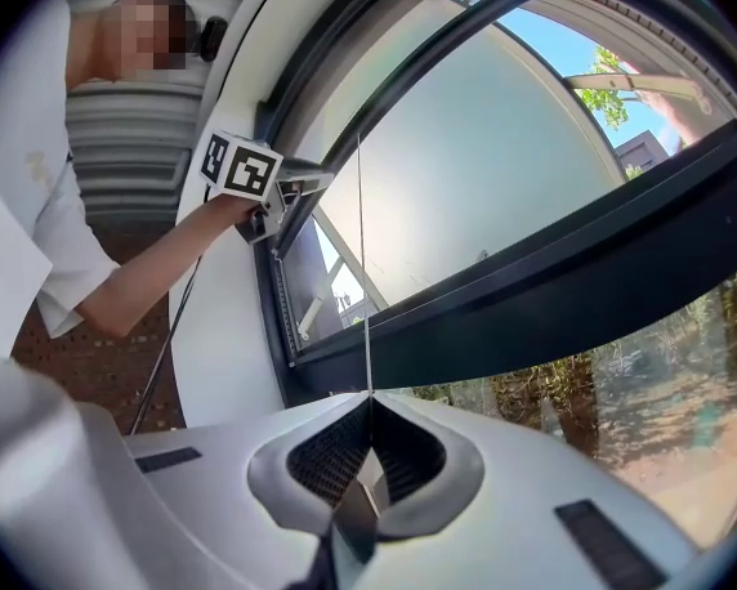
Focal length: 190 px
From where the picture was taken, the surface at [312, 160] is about 63.1 cm away.
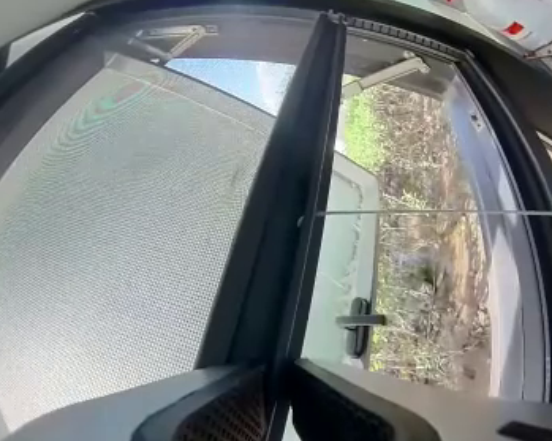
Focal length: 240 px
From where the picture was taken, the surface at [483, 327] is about 99.0 cm away.
